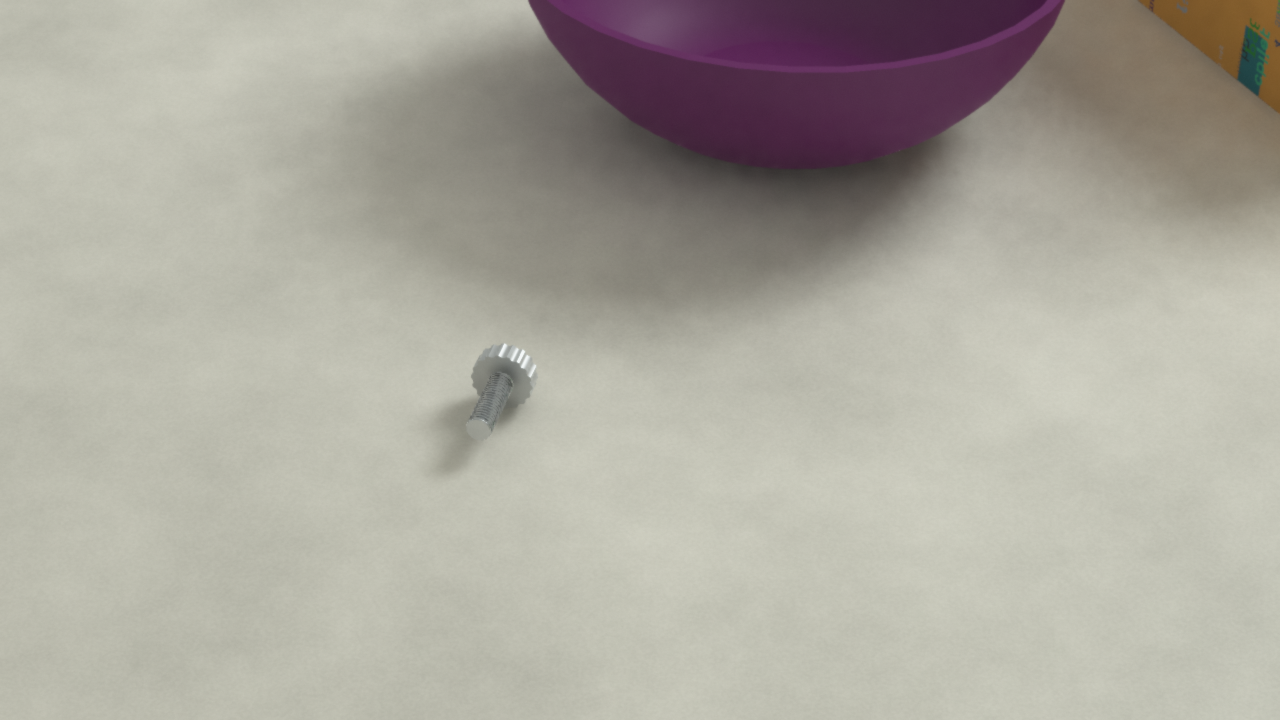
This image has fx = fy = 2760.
- Guess how far the surface at (1152, 490) is from the lens.
- Approximately 60.6 cm.
- Guess how far the bolt at pixel (499, 386) is from the lens.
- Approximately 61.7 cm.
- Guess how far the surface at (1062, 463) is from the lens.
- Approximately 61.3 cm.
